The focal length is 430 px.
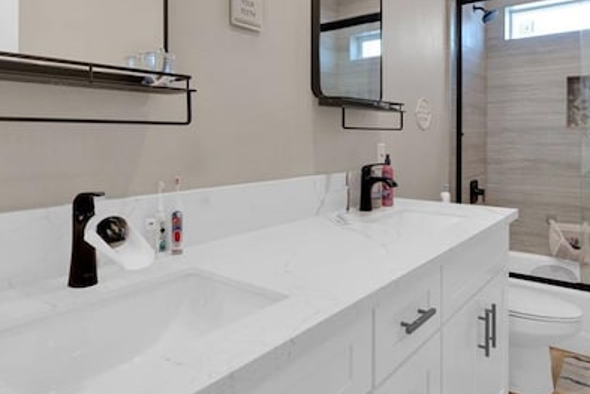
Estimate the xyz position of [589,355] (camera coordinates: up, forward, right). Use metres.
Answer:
(-0.82, 2.32, 1.54)

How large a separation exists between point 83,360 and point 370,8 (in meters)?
1.63

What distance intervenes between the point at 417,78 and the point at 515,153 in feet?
4.26

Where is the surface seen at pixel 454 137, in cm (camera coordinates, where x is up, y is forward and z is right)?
(38, 267, 100)

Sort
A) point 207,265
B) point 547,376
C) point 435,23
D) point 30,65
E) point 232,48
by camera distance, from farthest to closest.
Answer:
point 435,23 > point 547,376 > point 232,48 > point 207,265 > point 30,65

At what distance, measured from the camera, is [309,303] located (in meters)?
0.76

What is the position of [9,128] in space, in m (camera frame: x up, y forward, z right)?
(0.14, 0.84, -0.55)

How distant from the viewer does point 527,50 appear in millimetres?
2931

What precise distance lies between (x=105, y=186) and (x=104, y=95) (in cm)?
21

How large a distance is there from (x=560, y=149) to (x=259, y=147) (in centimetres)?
245

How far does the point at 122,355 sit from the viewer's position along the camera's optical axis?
2.71 feet

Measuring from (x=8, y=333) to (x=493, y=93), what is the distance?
3.23 m

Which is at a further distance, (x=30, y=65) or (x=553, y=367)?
(x=553, y=367)

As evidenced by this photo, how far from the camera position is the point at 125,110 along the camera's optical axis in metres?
1.02

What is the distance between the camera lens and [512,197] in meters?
3.10

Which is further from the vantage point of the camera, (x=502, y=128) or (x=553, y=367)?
(x=502, y=128)

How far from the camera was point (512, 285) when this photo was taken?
7.80ft

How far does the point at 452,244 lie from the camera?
114cm

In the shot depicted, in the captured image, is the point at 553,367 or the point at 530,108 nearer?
the point at 553,367

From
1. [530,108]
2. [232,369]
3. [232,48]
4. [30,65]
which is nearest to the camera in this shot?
[232,369]

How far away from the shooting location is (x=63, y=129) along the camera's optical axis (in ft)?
3.00

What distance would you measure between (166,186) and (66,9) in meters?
0.45

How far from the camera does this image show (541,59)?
288 cm
